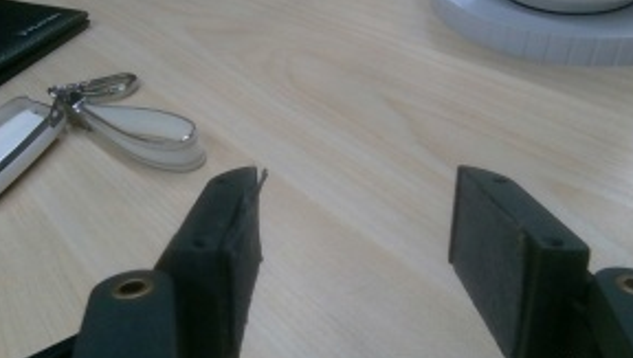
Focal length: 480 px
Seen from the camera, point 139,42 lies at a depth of 0.306 m.
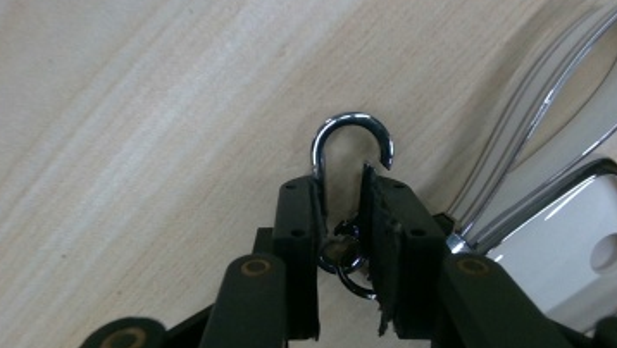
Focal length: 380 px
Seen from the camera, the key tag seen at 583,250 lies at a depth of 0.109 m.
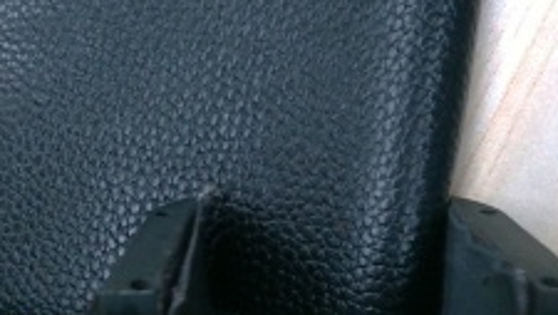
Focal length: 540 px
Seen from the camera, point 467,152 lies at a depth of 0.108 m.
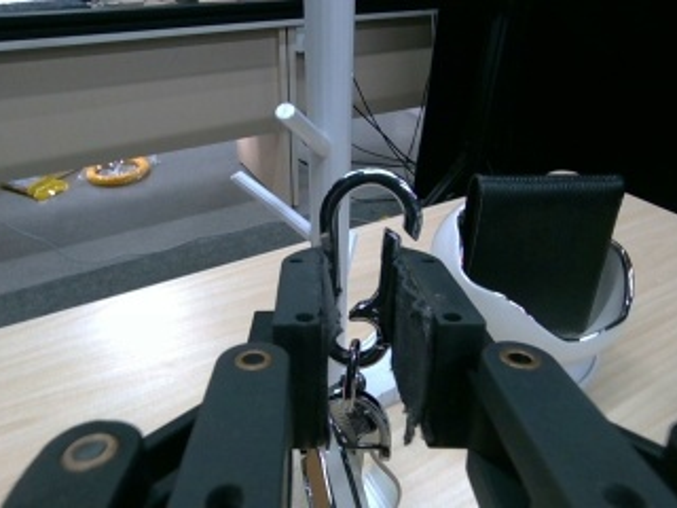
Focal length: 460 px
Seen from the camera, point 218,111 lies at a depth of 1.614 m.
